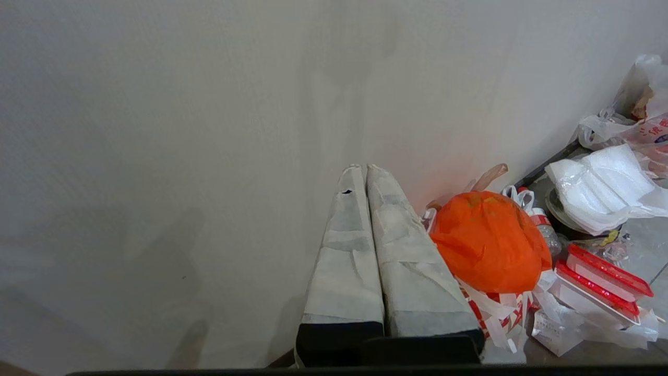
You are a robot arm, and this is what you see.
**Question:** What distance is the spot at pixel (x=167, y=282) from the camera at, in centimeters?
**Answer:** 37.7 cm.

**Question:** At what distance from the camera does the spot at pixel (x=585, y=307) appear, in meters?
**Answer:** 0.716 m.

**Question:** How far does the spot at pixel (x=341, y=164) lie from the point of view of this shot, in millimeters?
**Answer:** 436 mm.

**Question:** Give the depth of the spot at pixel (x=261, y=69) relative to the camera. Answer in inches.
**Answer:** 11.5 in.

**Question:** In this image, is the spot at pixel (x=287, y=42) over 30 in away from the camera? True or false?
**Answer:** False.

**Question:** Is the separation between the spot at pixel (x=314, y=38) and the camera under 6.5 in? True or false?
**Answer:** False.

